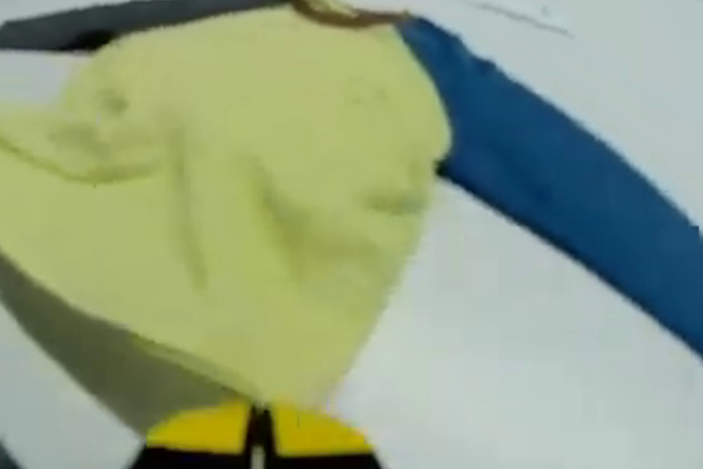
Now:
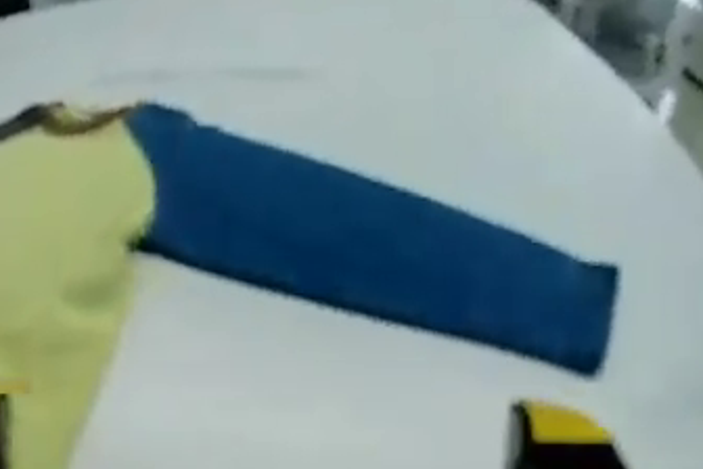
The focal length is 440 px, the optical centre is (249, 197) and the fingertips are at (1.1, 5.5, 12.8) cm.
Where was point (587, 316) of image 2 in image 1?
out of view
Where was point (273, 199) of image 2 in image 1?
[555, 156]
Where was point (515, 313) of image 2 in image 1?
out of view
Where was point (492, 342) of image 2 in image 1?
out of view
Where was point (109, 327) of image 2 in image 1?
[398, 235]
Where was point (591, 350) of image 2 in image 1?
out of view
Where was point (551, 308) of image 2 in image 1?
out of view
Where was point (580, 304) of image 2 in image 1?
out of view
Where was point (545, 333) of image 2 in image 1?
out of view
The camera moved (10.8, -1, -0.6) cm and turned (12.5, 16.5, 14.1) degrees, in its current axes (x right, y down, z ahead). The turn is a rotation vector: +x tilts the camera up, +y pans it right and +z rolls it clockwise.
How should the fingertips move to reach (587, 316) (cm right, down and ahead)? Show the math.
In image 1: out of view, so can't triangulate
Depth by eye ≈ 18.6 cm
Right of the camera ≈ 18.9 cm
Down from the camera ≈ 6.7 cm
Offset = (right, down, depth) − fingertips = (18.9, 6.7, 18.6) − (1.1, 5.5, 12.8) = (17.8, 1.2, 5.8) cm
Between the fingers? no
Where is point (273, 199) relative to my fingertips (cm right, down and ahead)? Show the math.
In image 1: (555, 156)
Lens distortion: too large to triangulate
Depth by eye ≈ 31.1 cm
Right of the camera = (x − centre x) × depth / focal length = (273 − 249) × 31.1 / 440 = 1.7 cm
Down from the camera = (y − centre y) × depth / focal length = (199 − 197) × 31.1 / 440 = 0.1 cm
Offset = (right, down, depth) − fingertips = (1.7, 0.1, 31.1) − (1.1, 5.5, 12.8) = (0.6, -5.4, 18.3) cm
Between the fingers? no
